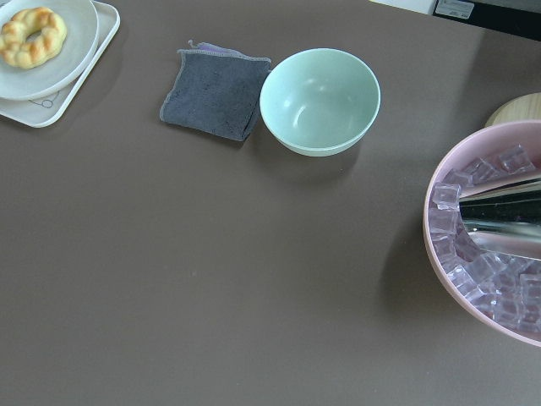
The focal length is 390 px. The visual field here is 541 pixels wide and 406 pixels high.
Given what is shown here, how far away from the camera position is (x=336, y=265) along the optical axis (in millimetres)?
429

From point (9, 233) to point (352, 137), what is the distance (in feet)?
1.45

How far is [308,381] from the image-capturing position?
394 mm

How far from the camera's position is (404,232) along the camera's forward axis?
16.99 inches

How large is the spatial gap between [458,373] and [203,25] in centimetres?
54.2

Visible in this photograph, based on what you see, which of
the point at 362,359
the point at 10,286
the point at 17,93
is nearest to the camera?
the point at 362,359

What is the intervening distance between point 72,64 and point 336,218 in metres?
0.44

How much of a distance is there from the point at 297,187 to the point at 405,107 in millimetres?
167

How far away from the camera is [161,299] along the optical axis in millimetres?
441

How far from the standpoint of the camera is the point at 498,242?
1.117 feet

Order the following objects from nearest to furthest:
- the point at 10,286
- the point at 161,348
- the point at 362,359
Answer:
1. the point at 362,359
2. the point at 161,348
3. the point at 10,286

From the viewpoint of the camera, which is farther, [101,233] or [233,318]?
[101,233]

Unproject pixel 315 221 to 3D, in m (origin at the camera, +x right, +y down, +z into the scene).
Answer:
(0.051, 0.022, 0.449)

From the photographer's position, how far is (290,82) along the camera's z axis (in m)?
0.47

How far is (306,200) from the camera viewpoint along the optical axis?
1.504 feet

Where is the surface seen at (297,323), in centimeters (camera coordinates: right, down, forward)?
(2.8, 12.9, 41.4)

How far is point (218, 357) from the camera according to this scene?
1.353 feet

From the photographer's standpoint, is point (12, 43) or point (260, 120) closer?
point (260, 120)

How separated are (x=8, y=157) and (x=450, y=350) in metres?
0.60

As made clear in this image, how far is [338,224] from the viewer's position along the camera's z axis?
1.457 ft

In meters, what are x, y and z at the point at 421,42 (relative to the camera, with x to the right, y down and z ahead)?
(0.196, -0.208, 0.511)

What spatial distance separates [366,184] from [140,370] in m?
0.32

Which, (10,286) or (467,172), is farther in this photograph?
(10,286)
